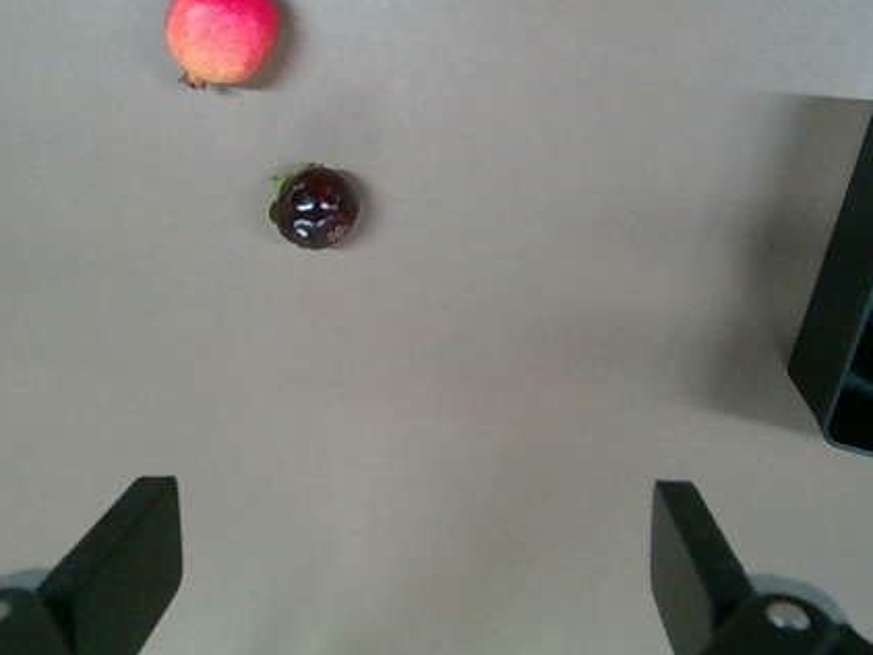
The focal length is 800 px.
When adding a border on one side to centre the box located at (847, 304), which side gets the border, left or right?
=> Right.
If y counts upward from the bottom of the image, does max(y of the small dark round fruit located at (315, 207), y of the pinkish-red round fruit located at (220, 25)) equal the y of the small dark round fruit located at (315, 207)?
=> No.
